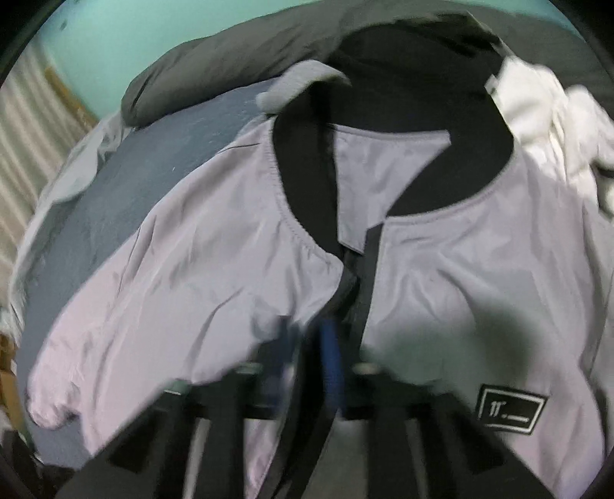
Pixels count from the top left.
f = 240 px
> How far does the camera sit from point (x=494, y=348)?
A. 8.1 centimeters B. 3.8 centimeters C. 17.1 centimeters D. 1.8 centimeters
A
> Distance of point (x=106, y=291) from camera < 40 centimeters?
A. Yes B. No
A
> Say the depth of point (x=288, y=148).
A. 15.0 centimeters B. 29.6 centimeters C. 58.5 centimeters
A
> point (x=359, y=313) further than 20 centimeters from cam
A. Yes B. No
B
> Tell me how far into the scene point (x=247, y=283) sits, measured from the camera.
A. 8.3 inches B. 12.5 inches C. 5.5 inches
C
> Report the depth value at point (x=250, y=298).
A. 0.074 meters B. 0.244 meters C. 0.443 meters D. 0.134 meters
D
